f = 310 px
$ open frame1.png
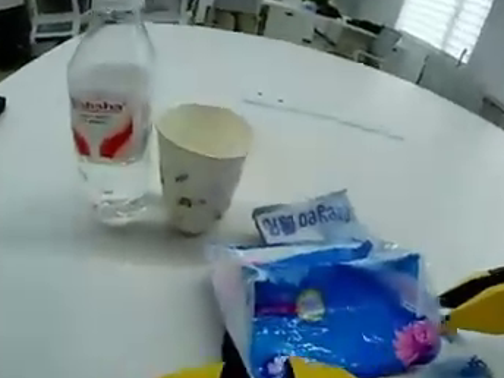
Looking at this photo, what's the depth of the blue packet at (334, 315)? Approx. 170 mm
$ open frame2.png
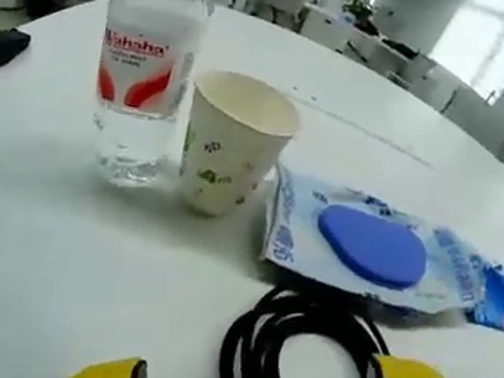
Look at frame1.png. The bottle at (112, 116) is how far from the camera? Approx. 159 mm
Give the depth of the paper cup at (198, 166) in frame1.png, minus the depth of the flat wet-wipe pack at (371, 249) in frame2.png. -50 mm
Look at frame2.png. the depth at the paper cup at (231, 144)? Approx. 162 mm
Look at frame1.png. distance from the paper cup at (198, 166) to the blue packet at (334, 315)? Approx. 120 mm
